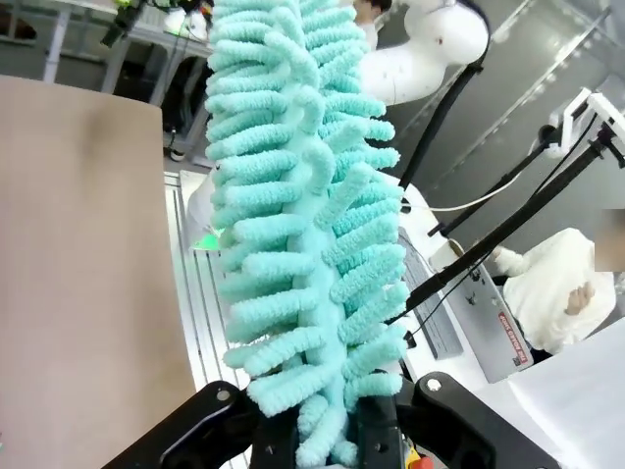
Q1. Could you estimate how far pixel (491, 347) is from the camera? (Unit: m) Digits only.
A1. 0.835

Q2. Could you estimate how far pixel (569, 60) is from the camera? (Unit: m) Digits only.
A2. 1.645

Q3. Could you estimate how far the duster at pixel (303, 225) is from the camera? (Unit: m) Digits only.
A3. 0.105

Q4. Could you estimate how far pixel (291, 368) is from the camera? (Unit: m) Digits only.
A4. 0.095

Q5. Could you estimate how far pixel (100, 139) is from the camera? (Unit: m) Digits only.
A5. 0.568

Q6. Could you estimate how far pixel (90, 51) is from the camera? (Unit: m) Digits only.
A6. 2.088

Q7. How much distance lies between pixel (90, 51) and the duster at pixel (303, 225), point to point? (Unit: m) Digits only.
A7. 2.962

